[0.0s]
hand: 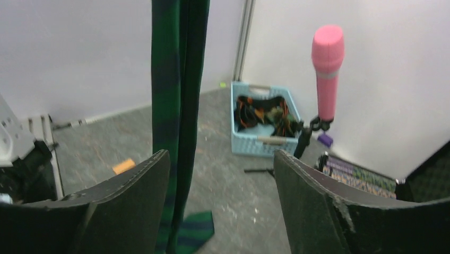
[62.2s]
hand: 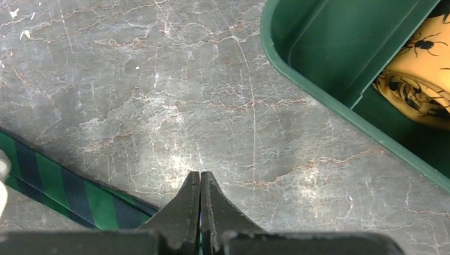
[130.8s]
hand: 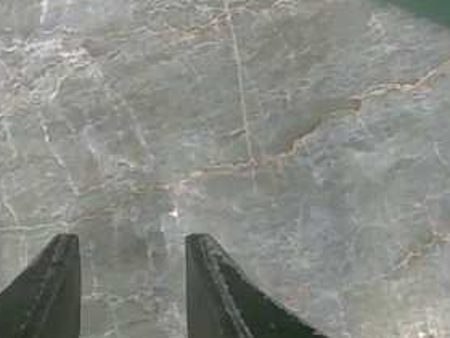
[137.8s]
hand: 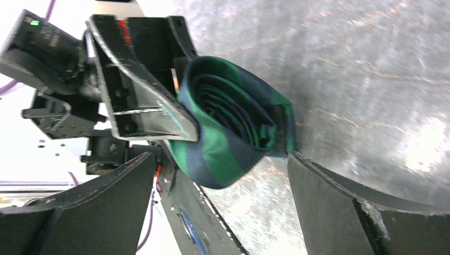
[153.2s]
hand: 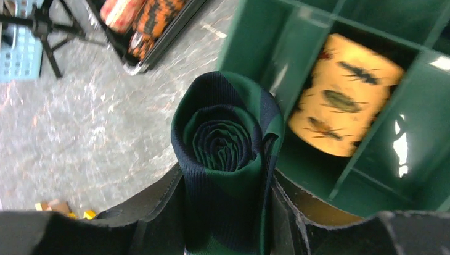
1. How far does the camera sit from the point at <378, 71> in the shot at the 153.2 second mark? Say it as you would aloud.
sixteen centimetres
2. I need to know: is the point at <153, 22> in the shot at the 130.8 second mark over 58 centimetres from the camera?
nope
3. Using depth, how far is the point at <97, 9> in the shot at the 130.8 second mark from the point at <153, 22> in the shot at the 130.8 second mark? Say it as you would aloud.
three centimetres
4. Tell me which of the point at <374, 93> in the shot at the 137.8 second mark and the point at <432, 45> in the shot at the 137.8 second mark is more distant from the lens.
the point at <374, 93> in the shot at the 137.8 second mark
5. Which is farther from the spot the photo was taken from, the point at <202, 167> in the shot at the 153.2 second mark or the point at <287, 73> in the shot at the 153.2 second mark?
the point at <287, 73> in the shot at the 153.2 second mark
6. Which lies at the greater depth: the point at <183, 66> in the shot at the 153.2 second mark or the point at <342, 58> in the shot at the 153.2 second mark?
the point at <183, 66> in the shot at the 153.2 second mark
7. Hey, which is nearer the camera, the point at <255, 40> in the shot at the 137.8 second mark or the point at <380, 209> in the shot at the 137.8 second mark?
the point at <380, 209> in the shot at the 137.8 second mark
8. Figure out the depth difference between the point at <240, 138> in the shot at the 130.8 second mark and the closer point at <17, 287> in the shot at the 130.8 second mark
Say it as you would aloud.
seventeen centimetres
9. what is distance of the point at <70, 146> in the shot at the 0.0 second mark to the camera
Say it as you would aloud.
sixty-one centimetres
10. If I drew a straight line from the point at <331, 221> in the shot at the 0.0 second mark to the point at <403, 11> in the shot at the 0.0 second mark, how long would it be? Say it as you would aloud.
sixty-four centimetres
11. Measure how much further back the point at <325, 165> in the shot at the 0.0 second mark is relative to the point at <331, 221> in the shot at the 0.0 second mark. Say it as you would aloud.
fifty-four centimetres
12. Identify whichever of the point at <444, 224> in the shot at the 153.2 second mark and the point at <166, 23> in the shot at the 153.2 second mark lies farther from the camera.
the point at <166, 23> in the shot at the 153.2 second mark
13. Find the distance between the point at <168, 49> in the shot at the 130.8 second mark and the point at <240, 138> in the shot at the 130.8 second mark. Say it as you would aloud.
five centimetres
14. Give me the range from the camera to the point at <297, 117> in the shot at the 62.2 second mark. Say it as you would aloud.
twenty-three centimetres
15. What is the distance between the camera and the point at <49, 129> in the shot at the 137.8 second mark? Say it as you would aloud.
thirty-one centimetres
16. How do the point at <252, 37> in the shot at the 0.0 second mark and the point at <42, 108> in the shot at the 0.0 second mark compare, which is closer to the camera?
the point at <42, 108> in the shot at the 0.0 second mark
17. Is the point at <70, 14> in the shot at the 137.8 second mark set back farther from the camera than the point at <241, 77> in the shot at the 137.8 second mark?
yep
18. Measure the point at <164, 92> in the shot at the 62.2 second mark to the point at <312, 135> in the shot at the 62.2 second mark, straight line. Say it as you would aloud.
twelve centimetres
